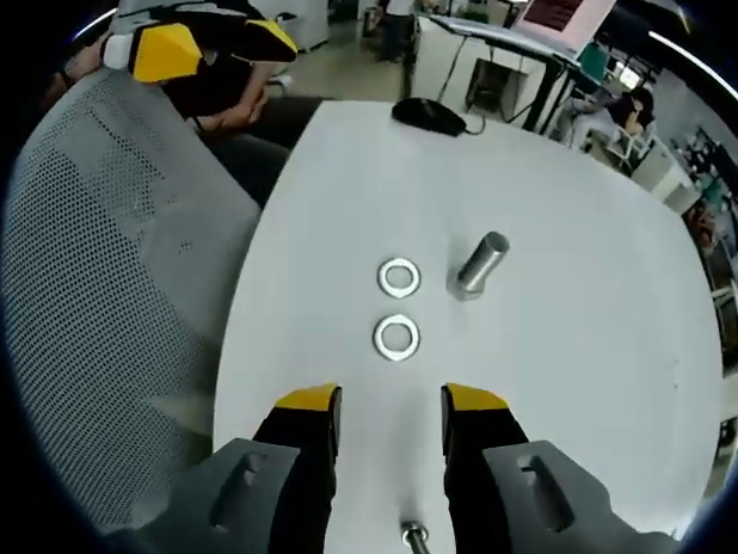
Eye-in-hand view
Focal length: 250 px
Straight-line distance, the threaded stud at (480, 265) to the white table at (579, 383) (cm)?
About 16.3 centimeters.
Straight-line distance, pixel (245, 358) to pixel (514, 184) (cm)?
About 35.3 centimeters.
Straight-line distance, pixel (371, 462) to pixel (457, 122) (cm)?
About 41.6 centimeters.
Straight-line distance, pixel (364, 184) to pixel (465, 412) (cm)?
About 24.0 centimeters.
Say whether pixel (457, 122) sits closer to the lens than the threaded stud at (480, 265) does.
No.
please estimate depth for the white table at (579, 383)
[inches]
Its depth is about 6.3 inches.
